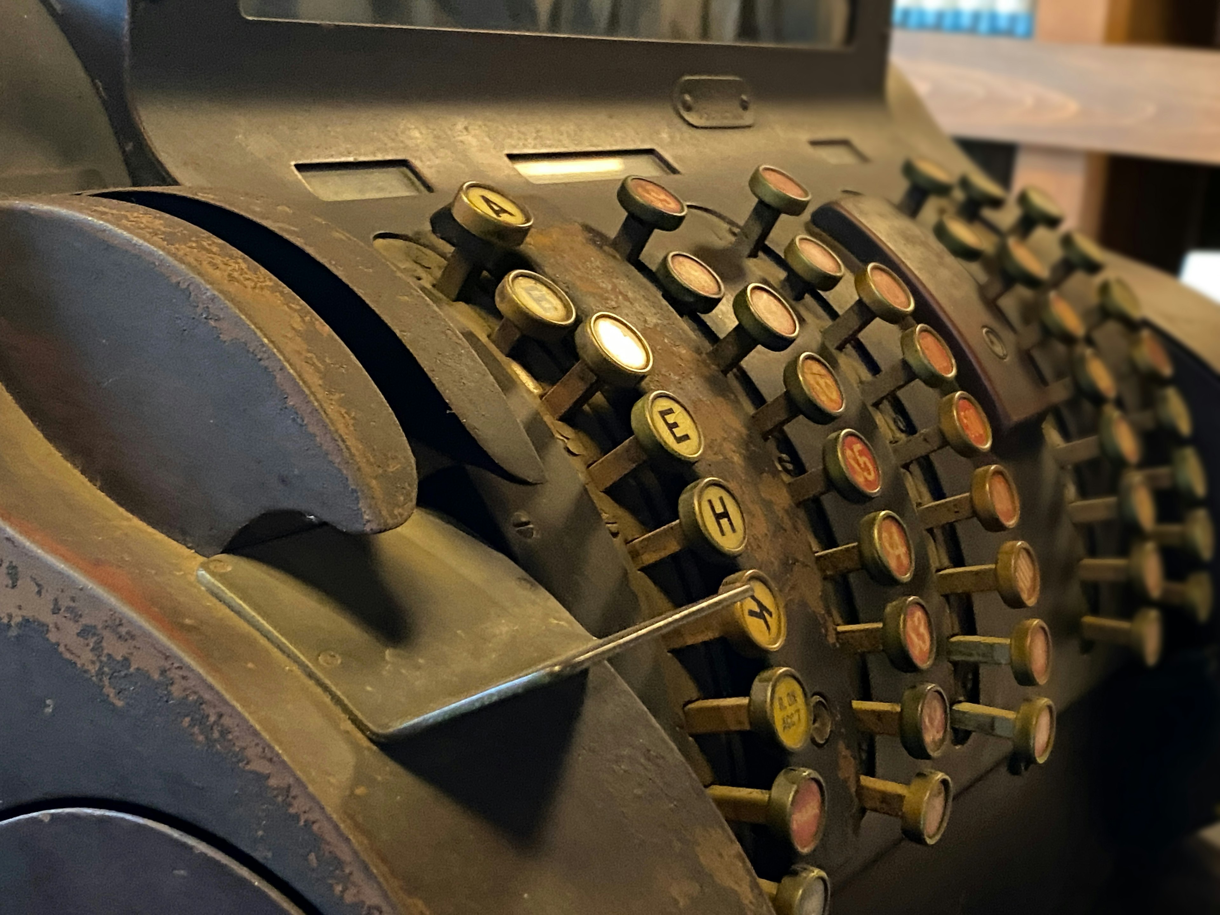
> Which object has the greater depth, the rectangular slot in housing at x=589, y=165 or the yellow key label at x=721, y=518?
the rectangular slot in housing
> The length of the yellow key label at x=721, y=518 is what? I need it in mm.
19 mm
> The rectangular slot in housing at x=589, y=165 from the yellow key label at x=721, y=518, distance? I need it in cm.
18.1 cm
